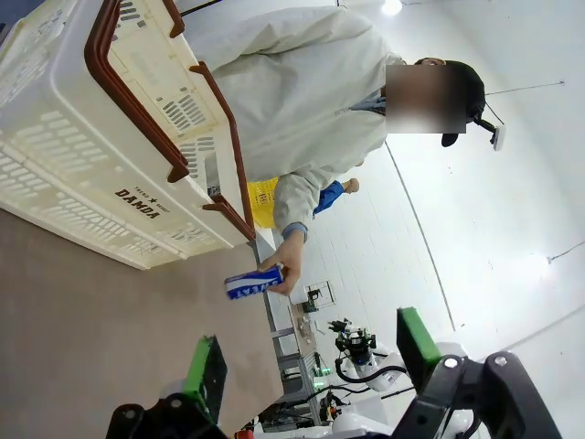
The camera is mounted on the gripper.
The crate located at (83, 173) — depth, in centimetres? 24.7 centimetres
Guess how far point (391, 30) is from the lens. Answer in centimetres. 419.5 centimetres
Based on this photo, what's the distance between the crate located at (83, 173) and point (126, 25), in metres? 0.243 metres
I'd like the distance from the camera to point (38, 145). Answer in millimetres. 197 millimetres
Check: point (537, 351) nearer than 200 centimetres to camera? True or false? false
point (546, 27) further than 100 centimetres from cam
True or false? true
